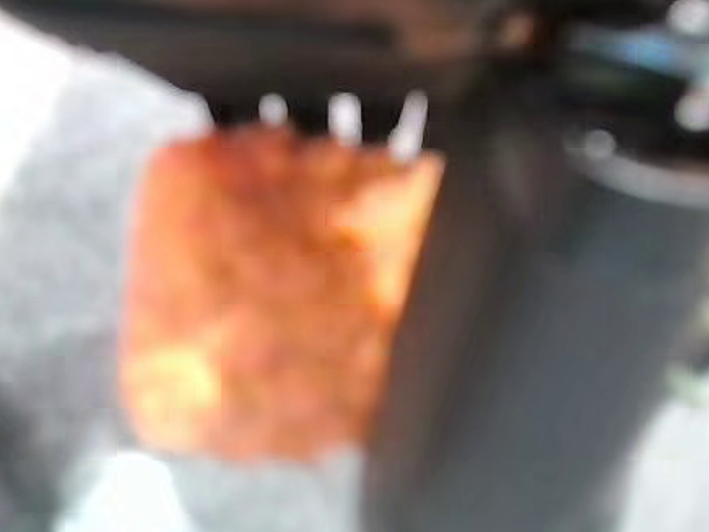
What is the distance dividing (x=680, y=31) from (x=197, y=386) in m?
0.091

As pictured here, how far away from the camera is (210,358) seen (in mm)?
94

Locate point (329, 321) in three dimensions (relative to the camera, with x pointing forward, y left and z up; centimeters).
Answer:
(9.2, 0.5, -1.0)

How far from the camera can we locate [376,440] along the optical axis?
74mm

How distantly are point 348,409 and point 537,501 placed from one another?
36mm

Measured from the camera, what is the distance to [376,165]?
0.104 metres

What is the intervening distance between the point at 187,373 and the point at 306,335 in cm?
2.4

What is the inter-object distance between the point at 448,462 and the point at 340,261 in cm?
4.3

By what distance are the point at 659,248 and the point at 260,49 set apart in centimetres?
4.3

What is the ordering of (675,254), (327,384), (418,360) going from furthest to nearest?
(327,384) > (418,360) > (675,254)

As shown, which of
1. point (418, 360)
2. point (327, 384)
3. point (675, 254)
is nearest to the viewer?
point (675, 254)

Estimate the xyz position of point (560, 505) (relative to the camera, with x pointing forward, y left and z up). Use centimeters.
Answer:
(6.4, -2.6, -3.0)

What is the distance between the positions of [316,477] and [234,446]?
5.3 centimetres

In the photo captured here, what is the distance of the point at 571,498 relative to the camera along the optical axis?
6.3 cm

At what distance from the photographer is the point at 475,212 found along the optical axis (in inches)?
2.15

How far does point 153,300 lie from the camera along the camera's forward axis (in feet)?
0.314

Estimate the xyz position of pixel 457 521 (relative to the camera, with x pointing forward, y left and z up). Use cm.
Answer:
(6.8, -1.4, -3.4)

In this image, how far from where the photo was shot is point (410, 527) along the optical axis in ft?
0.232

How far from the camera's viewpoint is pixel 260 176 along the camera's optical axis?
99 millimetres

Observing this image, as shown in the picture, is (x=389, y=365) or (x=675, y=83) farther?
(x=389, y=365)

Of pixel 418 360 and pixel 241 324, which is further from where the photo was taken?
pixel 241 324

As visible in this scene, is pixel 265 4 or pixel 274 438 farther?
pixel 274 438

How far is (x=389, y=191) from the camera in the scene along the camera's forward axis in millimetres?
103
